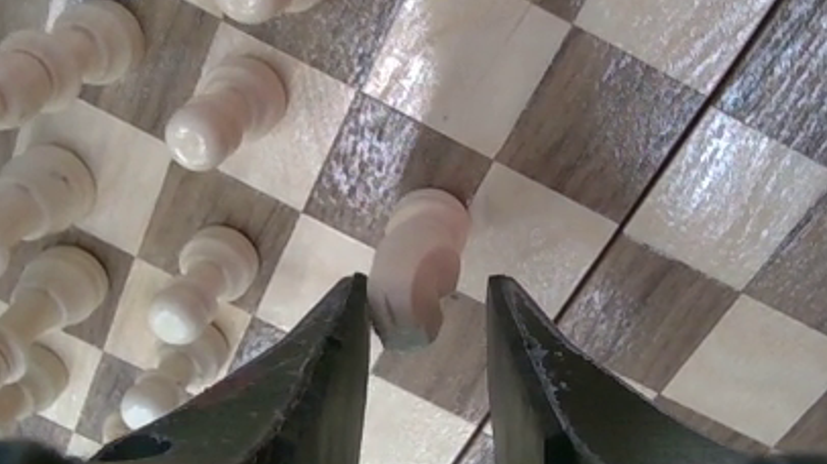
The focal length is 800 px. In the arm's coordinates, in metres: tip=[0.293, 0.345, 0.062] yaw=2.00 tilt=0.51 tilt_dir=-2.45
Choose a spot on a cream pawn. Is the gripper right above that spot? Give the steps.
Cream pawn: at (416, 247)
Going straight down, the gripper lands at: (427, 295)
Offset right in the image: about -0.001 m
Offset up in the image: about 0.012 m
Image right, in the arm's axes = (cos(yaw), sin(yaw)) = (cos(2.00), sin(2.00)) = (-0.416, 0.909)
Image up, in the arm's axes = (-sin(yaw), cos(yaw)) = (-0.909, -0.416)
Move = offset right * image right + offset up * image up = -0.001 * (-0.416, 0.909) + 0.012 * (-0.909, -0.416) = (-0.010, -0.006) m
Goal = tip + move = (0.293, 0.345) + (-0.010, -0.006) = (0.283, 0.339) m
Length of the move = sqrt((-0.010)^2 + (-0.006)^2) = 0.012 m
Lined up (within 0.02 m)? 0.012 < 0.02, so yes
